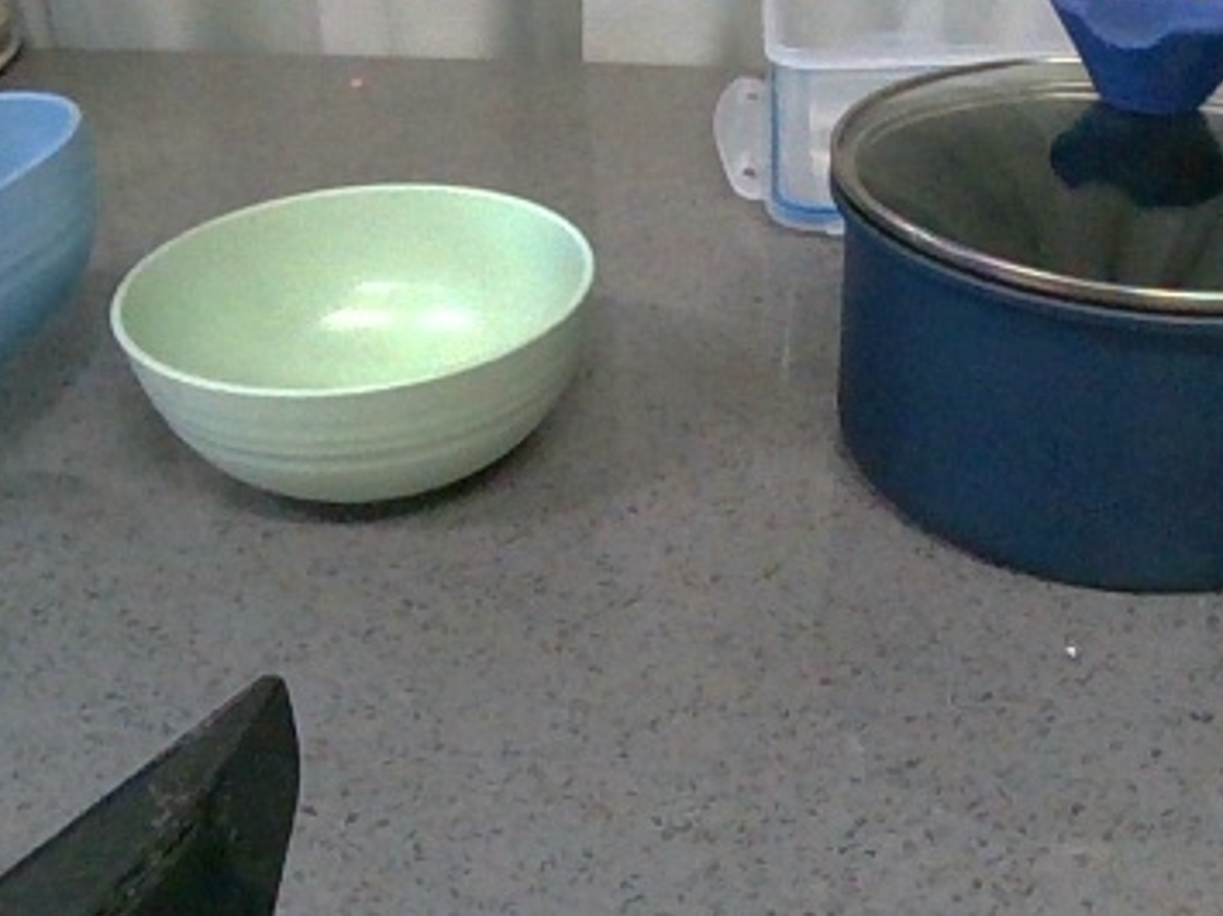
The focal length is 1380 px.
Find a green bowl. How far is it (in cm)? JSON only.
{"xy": [356, 342], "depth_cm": 44.8}
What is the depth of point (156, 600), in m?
0.36
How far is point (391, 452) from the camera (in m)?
0.36
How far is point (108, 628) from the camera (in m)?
0.35
